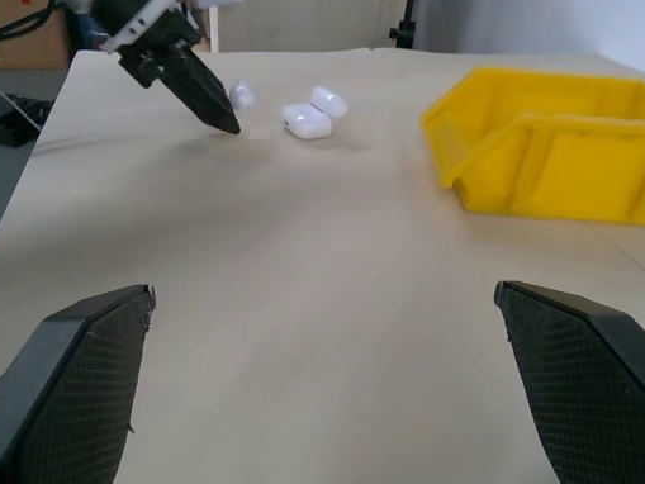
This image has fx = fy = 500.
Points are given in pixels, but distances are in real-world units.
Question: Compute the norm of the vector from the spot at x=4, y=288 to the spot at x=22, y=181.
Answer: About 130 mm, straight-line.

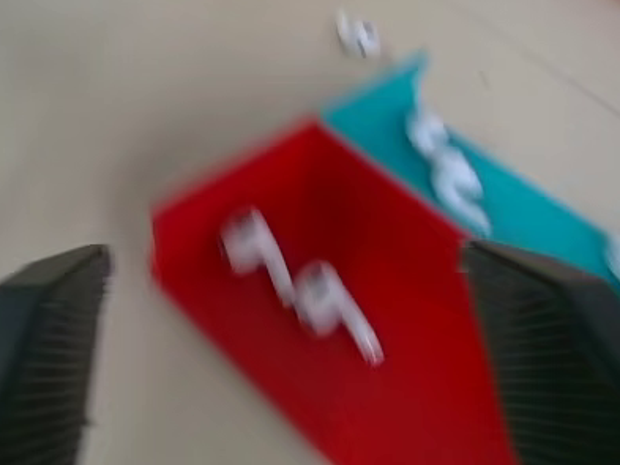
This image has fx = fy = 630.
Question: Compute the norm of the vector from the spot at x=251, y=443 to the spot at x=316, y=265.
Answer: About 67 mm, straight-line.

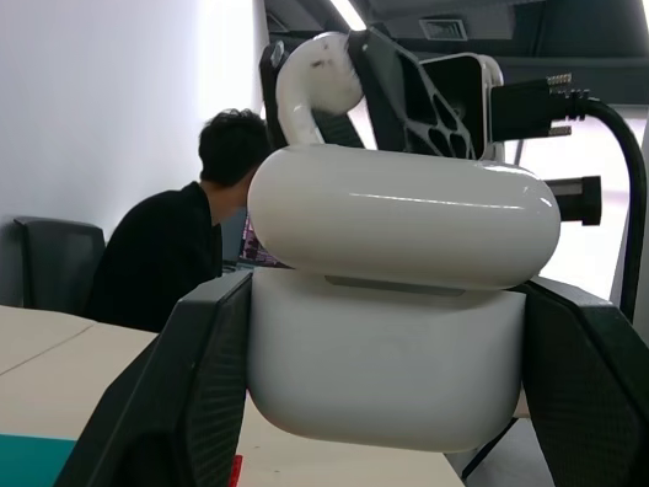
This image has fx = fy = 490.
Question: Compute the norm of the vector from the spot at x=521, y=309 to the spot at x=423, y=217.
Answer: About 27 mm, straight-line.

